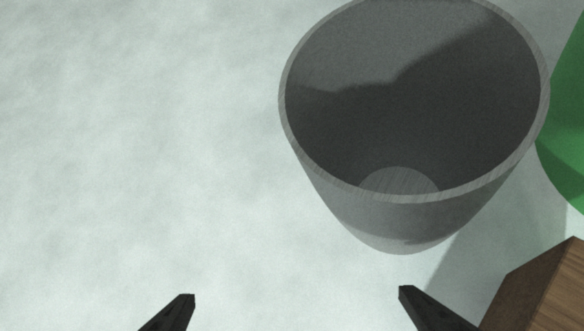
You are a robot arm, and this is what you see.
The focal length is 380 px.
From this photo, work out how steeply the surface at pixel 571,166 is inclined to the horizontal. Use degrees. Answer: 85 deg
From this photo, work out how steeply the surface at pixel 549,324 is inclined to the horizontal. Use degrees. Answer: 0 deg
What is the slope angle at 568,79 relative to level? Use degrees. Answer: 88 deg
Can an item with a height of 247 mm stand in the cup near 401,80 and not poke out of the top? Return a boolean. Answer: false
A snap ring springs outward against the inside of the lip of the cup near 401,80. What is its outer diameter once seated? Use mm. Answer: 93 mm
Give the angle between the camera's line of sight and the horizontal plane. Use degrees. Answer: 62 deg
